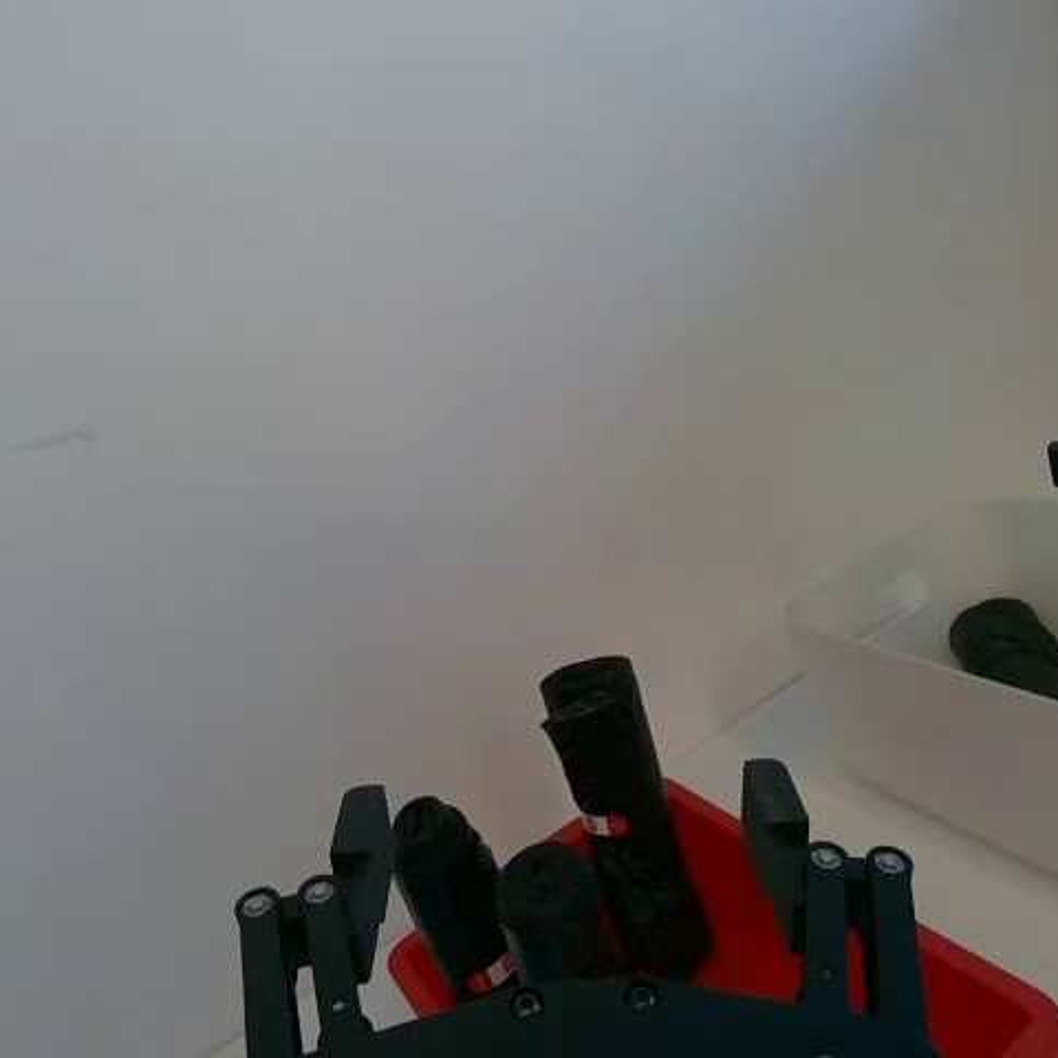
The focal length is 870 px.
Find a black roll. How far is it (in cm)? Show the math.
Pixel: (598, 726)
Edge pixels: (588, 833), (669, 809)
Span in the image = √((669 − 588)² + (833 − 809)²) = 84 px
Actual span ≈ 4.0 cm
Distance from the camera = focal length × actual span / span in the image = 870 × 4.0 / 84 = 41.4 cm
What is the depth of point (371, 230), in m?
0.481
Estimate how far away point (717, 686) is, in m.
0.623
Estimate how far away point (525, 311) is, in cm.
52.7
